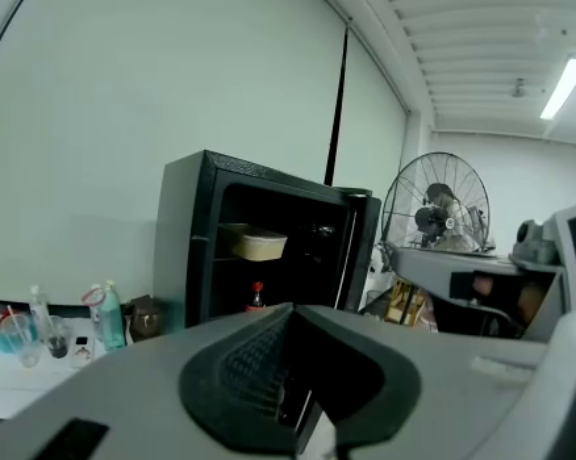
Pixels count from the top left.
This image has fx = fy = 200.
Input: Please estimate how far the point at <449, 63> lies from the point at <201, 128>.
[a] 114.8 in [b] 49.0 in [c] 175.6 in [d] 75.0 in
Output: [a]
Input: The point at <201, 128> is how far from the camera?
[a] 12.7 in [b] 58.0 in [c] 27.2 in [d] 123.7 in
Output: [c]
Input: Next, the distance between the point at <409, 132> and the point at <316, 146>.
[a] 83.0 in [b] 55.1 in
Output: [a]
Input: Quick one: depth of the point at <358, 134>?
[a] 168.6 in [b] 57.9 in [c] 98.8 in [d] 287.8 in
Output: [b]
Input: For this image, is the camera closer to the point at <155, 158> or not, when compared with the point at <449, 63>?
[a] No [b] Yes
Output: [b]
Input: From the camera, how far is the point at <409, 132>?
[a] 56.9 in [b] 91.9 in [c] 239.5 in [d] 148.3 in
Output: [b]
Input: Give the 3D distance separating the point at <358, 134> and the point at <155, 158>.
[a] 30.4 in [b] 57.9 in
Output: [b]
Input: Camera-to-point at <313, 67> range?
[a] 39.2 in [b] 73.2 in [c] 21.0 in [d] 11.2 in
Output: [a]
